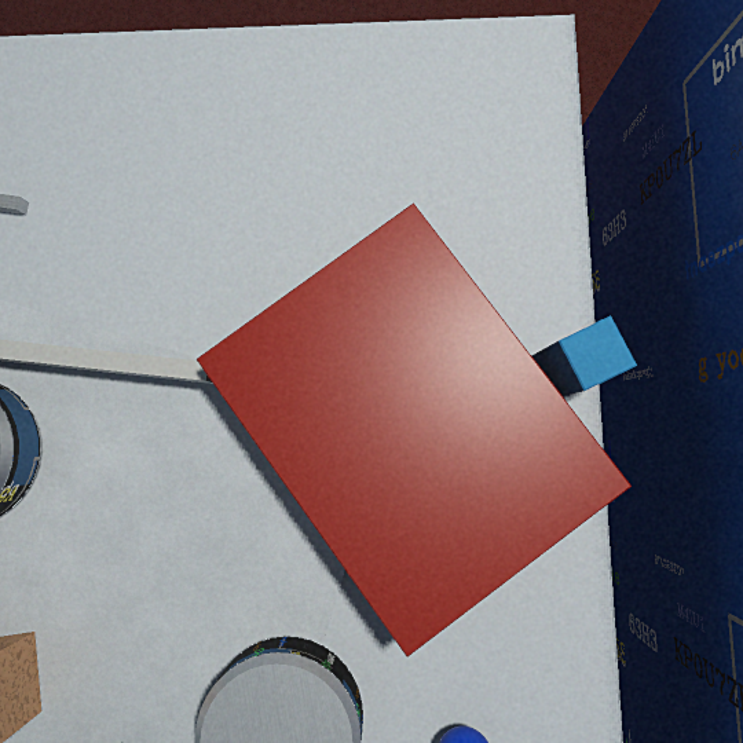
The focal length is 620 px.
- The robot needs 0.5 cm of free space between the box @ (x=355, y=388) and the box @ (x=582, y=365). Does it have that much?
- yes
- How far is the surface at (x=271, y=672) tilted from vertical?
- approx. 89 deg
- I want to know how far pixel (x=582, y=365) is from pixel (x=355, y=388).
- approx. 11.2 cm
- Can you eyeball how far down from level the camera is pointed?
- approx. 84 deg
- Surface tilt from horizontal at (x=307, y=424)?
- approx. 0 deg
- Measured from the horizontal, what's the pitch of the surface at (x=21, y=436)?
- approx. 90 deg
